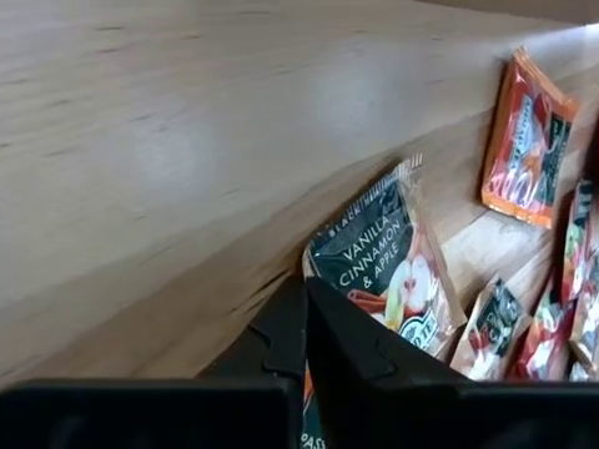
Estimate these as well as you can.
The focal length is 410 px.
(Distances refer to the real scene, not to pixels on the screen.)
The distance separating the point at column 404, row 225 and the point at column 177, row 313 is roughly 8 centimetres.
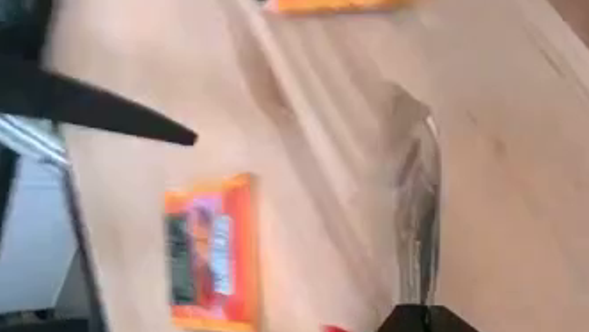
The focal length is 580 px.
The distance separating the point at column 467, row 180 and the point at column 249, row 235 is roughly 11 centimetres.
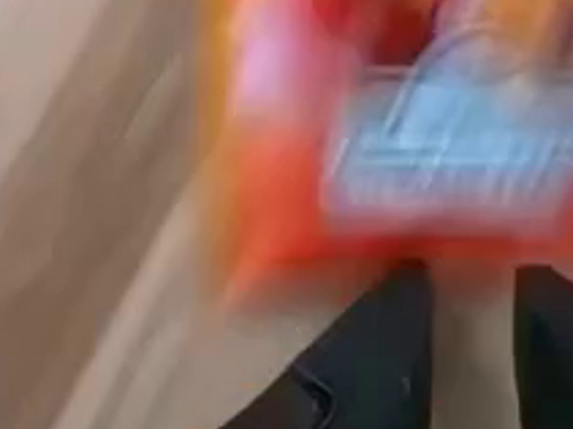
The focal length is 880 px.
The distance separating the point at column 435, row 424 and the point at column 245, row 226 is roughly 3 centimetres.
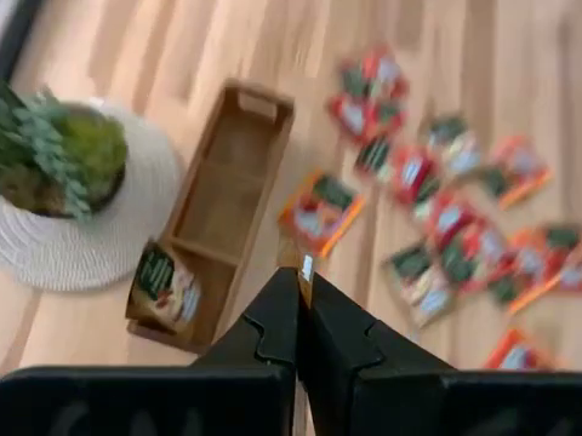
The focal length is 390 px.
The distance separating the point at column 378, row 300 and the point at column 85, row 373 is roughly 39 centimetres.
